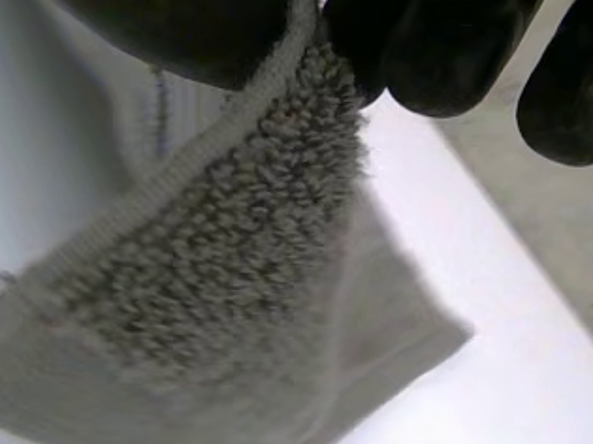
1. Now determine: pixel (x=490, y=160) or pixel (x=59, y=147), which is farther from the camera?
pixel (x=490, y=160)
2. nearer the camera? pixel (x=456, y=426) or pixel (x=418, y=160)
pixel (x=456, y=426)
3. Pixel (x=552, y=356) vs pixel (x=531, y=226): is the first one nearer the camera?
yes
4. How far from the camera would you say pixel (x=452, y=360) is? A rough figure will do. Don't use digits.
four hundred forty-seven millimetres
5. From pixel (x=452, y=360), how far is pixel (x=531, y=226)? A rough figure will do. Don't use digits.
two hundred twenty-three millimetres
